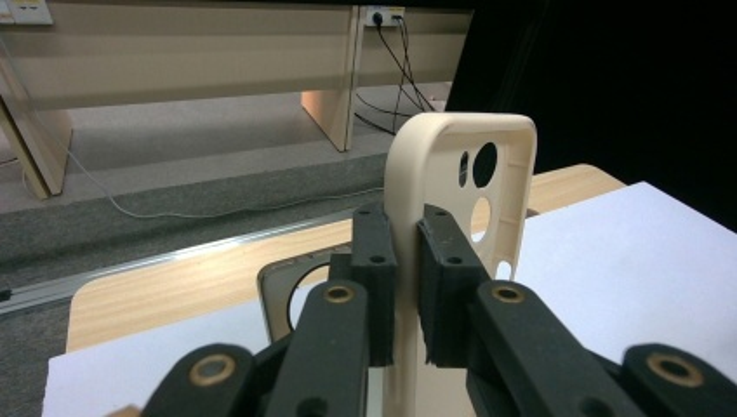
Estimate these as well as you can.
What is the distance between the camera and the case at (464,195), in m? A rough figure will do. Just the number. 0.17
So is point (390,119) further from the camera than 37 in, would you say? yes
